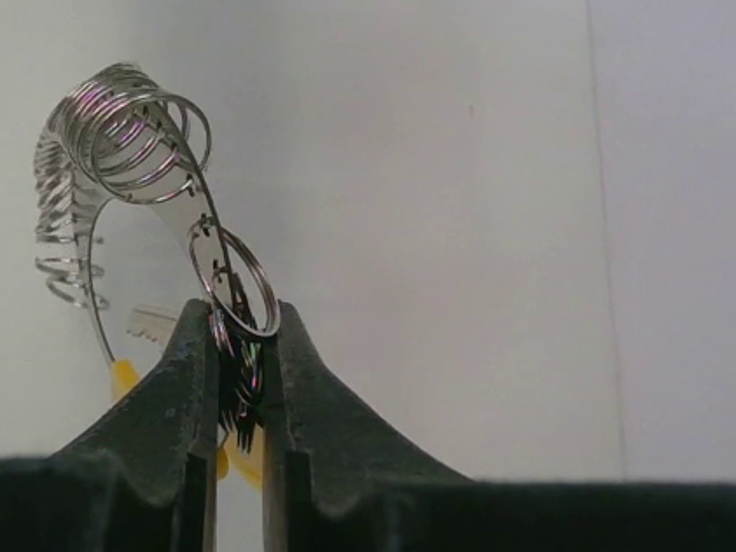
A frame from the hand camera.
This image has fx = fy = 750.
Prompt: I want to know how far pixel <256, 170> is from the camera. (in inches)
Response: I'd estimate 15.2 in.

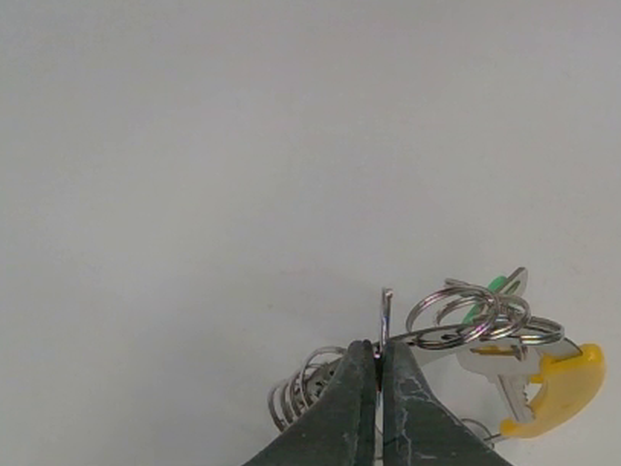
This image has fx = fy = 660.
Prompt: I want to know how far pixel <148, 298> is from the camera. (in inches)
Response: I'd estimate 13.5 in.

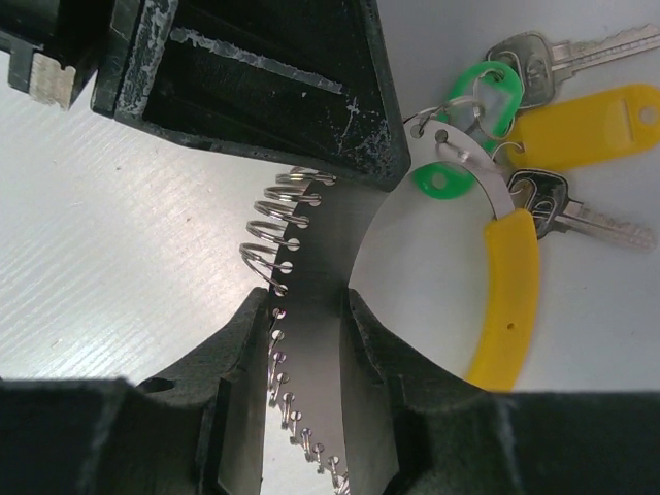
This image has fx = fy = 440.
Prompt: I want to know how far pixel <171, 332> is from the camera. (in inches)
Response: I'd estimate 7.5 in.

